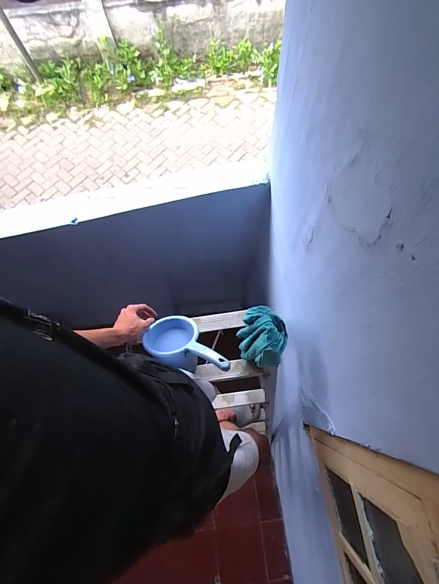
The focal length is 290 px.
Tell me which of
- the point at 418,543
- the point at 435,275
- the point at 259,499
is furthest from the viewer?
the point at 259,499

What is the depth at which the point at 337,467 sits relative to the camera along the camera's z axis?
2.498ft

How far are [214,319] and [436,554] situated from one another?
635 millimetres

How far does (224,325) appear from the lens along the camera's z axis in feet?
2.84

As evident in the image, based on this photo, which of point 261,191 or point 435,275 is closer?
point 435,275

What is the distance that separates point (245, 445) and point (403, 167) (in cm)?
66.5

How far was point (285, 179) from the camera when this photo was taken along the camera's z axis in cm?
89.4

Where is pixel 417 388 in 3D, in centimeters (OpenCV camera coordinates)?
(25.0, 12.2, 36.4)

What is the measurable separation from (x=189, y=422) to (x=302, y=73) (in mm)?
750

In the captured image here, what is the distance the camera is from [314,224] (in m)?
0.65

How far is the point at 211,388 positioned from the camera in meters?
0.81

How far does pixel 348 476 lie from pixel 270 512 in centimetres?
175.6

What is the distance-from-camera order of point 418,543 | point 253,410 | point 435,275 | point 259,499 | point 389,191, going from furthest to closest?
point 259,499 → point 253,410 → point 418,543 → point 389,191 → point 435,275

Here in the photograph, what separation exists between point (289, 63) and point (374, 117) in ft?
1.38

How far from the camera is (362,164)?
41.5 centimetres

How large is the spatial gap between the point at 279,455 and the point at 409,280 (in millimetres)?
2059

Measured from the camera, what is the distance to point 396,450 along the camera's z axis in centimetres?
42.8

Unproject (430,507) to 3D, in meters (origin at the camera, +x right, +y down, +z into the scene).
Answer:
(0.291, 0.298, 0.397)

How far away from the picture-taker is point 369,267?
17.20 inches

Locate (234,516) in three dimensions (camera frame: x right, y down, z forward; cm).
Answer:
(11.4, 167.8, 215.2)

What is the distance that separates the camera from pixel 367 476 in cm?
58.7

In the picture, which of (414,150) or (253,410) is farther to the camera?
(253,410)

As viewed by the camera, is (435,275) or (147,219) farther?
(147,219)
